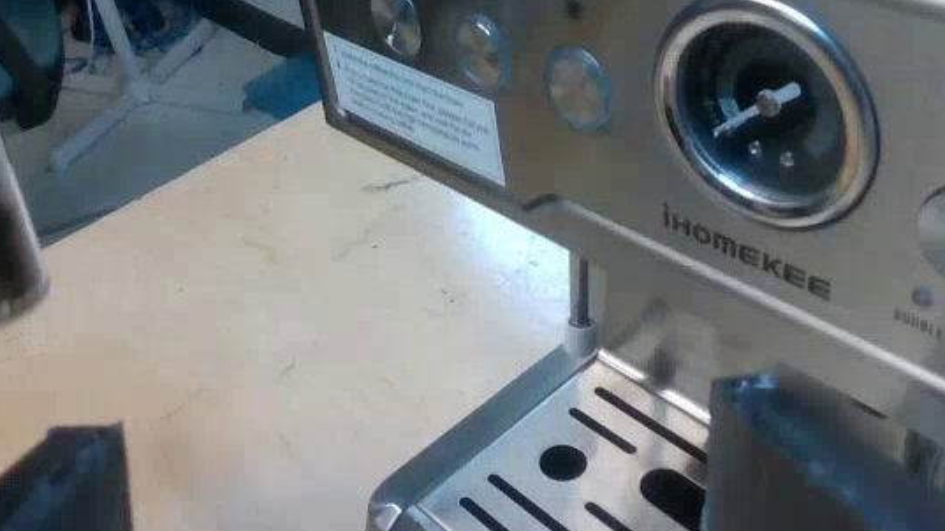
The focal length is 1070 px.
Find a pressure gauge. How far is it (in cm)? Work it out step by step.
Location: (766, 109)
Edge pixels: (677, 19), (857, 199)
Apparent size = √((857 − 677)² + (199 − 19)²) = 255 px
Physical size ≈ 4.4 cm
Depth = focal length × physical size ÷ apparent size = 1070 × 4.4 ÷ 255 = 18.5 cm
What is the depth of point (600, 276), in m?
0.430
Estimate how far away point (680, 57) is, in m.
0.198
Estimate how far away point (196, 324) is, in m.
0.616
